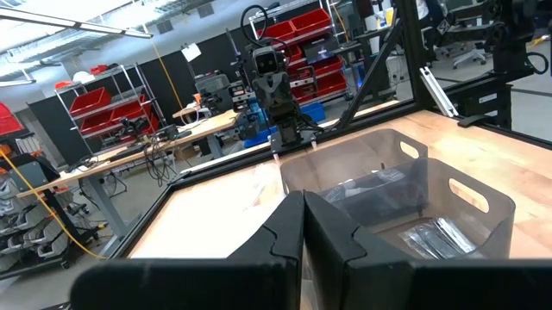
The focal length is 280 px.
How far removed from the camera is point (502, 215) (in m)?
0.233

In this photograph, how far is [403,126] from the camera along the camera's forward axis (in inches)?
26.55

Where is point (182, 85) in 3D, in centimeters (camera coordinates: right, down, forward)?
(-151.7, -114.5, 439.0)

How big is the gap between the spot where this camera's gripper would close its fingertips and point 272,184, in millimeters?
502

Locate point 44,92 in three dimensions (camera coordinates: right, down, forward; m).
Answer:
(-3.652, -1.025, 4.306)

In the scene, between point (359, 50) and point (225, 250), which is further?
point (359, 50)

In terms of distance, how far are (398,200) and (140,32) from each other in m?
4.765

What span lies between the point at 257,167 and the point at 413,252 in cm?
48.9

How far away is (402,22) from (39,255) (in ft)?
11.022

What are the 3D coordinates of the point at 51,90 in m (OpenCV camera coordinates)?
(-3.553, -1.055, 4.317)

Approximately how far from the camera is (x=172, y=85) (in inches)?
171.76

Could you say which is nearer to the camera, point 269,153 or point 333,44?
point 269,153

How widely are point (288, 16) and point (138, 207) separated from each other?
3.488 m

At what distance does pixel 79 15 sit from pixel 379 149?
4.658 meters

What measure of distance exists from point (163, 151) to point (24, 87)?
380.3 cm

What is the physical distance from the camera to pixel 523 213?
0.308m

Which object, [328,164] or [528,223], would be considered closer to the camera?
[528,223]

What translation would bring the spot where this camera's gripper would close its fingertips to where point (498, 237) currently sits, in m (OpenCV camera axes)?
(0.161, 0.043, 0.106)

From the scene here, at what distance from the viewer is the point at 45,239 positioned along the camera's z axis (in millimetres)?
2482

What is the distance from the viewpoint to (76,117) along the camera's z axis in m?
4.316

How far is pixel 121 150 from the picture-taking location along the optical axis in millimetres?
2411

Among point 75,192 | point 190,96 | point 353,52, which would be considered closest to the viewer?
point 75,192

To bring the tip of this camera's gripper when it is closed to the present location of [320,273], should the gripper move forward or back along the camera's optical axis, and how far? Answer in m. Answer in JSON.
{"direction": "back", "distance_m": 0.029}

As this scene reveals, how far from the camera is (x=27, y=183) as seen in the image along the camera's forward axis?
82.47 inches

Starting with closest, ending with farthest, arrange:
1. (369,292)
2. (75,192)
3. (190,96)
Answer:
(369,292)
(75,192)
(190,96)

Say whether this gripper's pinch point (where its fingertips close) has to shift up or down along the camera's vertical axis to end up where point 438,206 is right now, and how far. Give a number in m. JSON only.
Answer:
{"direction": "down", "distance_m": 0.039}

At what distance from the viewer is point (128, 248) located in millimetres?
549
